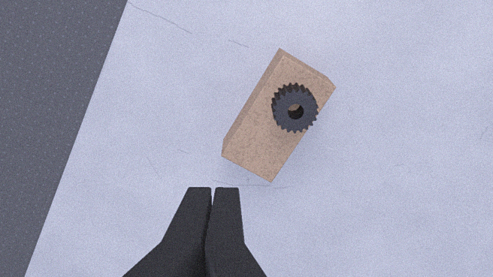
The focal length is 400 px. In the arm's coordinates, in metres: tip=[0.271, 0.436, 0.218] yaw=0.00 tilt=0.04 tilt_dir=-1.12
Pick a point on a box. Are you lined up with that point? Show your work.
Box: at (258, 124)
Going straight down, the gripper lands at: (233, 72)
Offset right in the image ≈ 0.017 m
Offset up in the image ≈ -0.029 m
Image right, in the arm's axes = (cos(yaw), sin(yaw)) = (cos(0.00), sin(0.00)) = (1.000, 0.000)
Image up, in the arm's axes = (-sin(yaw), cos(yaw)) = (0.000, 1.000)
Move = offset right · image right + offset up · image up = 0.017 · (1.000, 0.000) + (-0.029) · (0.000, 1.000) = (0.017, -0.029) m
Target = tip + move = (0.271, 0.436) + (0.017, -0.029) = (0.288, 0.407) m
Length of the move = √(0.017² + (-0.029)²) = 0.034 m
Lined up (within 0.02 m)? 0.034 ≥ 0.02, so no
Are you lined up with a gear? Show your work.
Gear: at (296, 115)
Going straight down, the gripper lands at: (233, 72)
Offset right in the image ≈ 0.041 m
Offset up in the image ≈ -0.018 m
Image right, in the arm's axes = (cos(yaw), sin(yaw)) = (cos(0.00), sin(0.00)) = (1.000, 0.000)
Image up, in the arm's axes = (-sin(yaw), cos(yaw)) = (0.000, 1.000)
Move = offset right · image right + offset up · image up = 0.041 · (1.000, 0.000) + (-0.018) · (0.000, 1.000) = (0.041, -0.018) m
Target = tip + move = (0.271, 0.436) + (0.041, -0.018) = (0.312, 0.418) m
Length of the move = √(0.041² + (-0.018)²) = 0.045 m
Lined up (within 0.02 m)? 0.045 ≥ 0.02, so no
